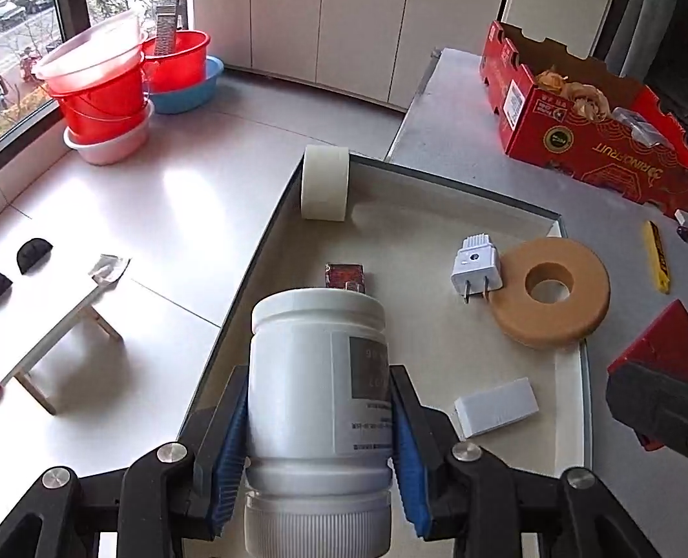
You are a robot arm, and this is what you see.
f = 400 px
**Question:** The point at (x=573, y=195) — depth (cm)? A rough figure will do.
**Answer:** The point at (x=573, y=195) sits about 36 cm away.

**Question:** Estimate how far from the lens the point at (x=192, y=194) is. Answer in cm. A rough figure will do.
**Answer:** Approximately 105 cm.

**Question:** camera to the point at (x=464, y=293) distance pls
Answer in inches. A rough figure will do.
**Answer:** Maybe 10 in.

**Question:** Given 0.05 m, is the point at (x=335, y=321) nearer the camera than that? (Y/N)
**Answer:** N

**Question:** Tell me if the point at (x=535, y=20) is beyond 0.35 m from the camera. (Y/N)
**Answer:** Y

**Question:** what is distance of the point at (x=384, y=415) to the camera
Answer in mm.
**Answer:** Around 94 mm.

